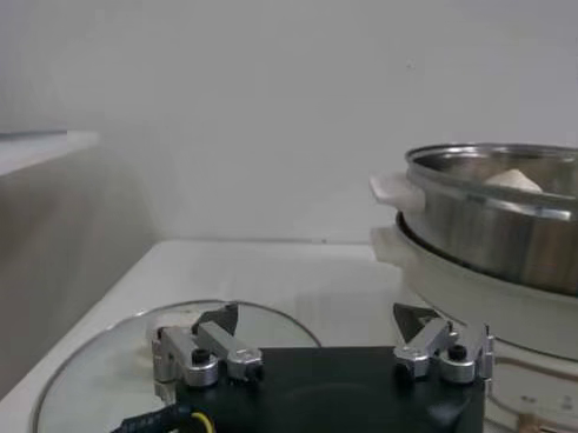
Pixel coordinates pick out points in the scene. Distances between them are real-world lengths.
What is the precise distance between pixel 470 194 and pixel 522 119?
466 millimetres

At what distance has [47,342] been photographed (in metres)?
0.91

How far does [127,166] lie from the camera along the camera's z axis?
75.5cm

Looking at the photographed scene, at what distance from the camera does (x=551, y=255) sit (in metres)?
0.28

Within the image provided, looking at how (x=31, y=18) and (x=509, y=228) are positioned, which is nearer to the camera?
(x=509, y=228)

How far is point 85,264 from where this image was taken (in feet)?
2.73

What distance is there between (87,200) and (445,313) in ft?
2.33

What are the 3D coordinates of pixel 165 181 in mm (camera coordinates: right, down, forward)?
(-241, -67, 759)

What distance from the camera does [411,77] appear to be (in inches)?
26.13

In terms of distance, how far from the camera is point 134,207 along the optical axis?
78.1cm

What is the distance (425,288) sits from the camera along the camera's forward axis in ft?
1.22

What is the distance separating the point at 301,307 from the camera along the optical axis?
0.54 meters

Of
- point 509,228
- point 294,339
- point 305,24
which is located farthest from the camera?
point 305,24

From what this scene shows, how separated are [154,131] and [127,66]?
4.68 inches

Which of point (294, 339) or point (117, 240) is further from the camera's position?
point (117, 240)

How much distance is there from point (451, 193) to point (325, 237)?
0.45 meters

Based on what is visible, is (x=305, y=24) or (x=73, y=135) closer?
(x=73, y=135)

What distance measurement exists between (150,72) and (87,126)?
0.16 metres

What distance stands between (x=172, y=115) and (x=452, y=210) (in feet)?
1.82

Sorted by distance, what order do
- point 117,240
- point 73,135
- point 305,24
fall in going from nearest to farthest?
point 73,135, point 305,24, point 117,240

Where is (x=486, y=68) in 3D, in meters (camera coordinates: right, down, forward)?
(0.333, -0.248, 0.649)

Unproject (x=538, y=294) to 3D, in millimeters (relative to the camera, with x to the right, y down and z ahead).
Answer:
(187, 59, 286)

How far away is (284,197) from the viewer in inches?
29.50
